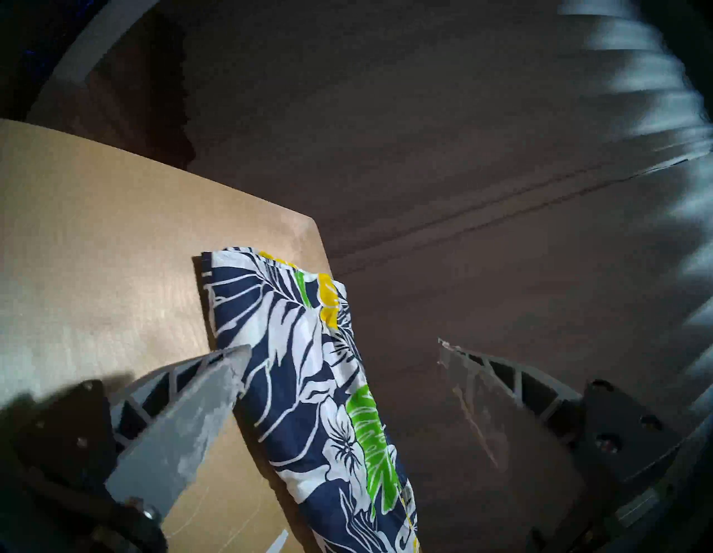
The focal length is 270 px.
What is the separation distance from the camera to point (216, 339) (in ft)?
0.713

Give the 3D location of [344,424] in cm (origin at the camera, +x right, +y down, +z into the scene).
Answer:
(-0.8, 18.5, 32.2)

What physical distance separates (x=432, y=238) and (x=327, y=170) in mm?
502

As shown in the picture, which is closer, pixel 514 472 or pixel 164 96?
pixel 514 472

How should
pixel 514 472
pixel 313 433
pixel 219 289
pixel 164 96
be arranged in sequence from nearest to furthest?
1. pixel 514 472
2. pixel 219 289
3. pixel 313 433
4. pixel 164 96

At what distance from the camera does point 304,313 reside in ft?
1.124

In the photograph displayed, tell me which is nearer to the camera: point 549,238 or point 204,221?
point 204,221

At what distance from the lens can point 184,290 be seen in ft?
0.703

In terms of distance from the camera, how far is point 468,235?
96.8cm

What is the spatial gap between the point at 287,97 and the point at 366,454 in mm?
1321

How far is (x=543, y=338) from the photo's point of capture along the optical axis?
0.909 m

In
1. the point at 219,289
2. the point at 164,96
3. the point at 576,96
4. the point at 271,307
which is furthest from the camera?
the point at 164,96

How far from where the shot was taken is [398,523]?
30.3 centimetres

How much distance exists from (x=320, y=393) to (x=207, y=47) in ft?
6.104

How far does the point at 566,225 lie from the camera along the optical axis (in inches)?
34.50

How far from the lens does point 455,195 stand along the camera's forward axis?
97.2 centimetres

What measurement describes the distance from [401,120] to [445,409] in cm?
112.9

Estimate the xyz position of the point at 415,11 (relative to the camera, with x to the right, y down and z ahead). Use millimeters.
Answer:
(279, -1132, 963)

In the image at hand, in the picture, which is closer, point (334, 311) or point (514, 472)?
point (514, 472)

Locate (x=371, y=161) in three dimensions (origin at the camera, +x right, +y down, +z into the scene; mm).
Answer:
(82, -443, 1043)

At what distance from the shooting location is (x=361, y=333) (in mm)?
1085

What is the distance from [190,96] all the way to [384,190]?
3.919ft

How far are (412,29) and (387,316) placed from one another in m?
1.192
